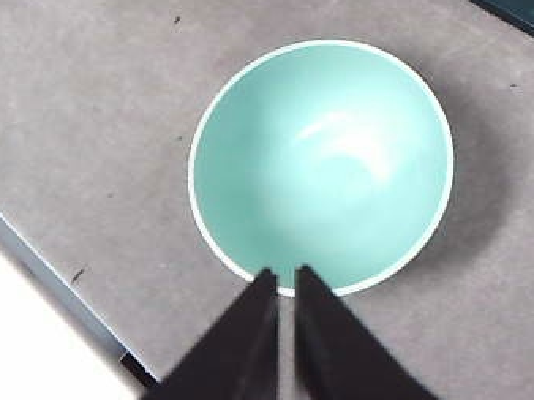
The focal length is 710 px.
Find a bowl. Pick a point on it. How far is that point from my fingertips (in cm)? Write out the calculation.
Where the fingertips would meet: at (288, 290), depth ≈ 12.3 cm
Bowl: at (321, 154), depth ≈ 37.4 cm
Forward = object depth − fingertip depth = 37.4 − 12.3 = 25.1 cm
Right of the fingertips ≈ 1.9 cm
Down from the fingertips ≈ -1.2 cm
Distance = √(forward² + right² + down²) = √(25.1² + 1.9² + (-1.2)²) = 25.2 cm
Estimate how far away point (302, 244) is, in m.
0.35
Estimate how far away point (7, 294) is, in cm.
39.1
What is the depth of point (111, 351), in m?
0.37
